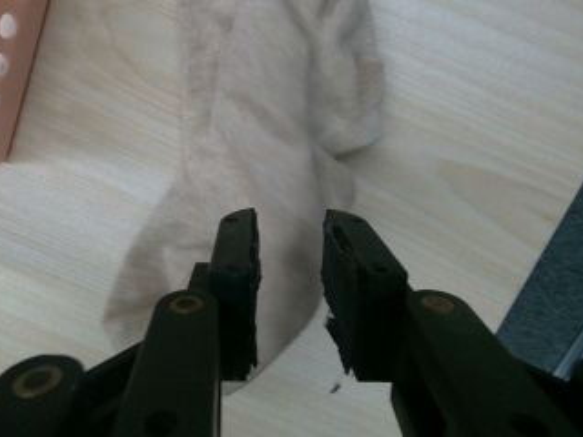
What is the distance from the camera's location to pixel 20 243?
0.584 ft

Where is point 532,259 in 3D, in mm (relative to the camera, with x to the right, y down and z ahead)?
(104, 18, 182)

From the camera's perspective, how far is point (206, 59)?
164 millimetres

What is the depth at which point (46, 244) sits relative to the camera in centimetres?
17.8

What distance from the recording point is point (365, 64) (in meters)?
0.165

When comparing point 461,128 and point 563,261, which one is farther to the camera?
point 563,261

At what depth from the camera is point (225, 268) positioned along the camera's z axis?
7.6 cm

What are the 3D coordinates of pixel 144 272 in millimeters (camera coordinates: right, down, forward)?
(-69, 25, 180)

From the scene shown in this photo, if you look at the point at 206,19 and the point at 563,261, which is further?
the point at 563,261

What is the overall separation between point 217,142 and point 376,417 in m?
0.150

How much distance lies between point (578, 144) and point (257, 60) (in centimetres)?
13.6

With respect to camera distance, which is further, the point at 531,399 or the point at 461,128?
the point at 461,128

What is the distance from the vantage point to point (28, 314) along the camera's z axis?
18.4 cm

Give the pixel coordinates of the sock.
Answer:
(272, 137)

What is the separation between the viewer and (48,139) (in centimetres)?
16.9

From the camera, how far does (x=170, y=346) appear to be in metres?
0.059

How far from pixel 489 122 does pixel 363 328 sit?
13.0cm

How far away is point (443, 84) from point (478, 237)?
0.067 metres
